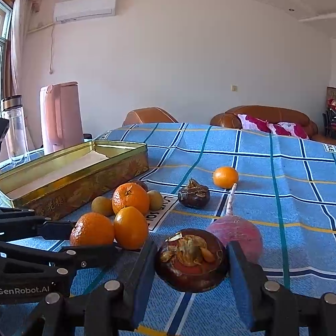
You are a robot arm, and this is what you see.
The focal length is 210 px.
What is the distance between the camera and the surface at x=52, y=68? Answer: Approx. 83.4 in
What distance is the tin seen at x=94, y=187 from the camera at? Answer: Approx. 12.0 in
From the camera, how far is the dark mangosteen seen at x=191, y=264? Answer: Approx. 3.7 in
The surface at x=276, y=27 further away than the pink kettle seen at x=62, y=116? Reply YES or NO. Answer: YES
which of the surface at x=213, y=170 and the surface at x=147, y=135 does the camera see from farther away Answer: The surface at x=147, y=135
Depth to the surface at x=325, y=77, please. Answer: Approx. 123.0 in
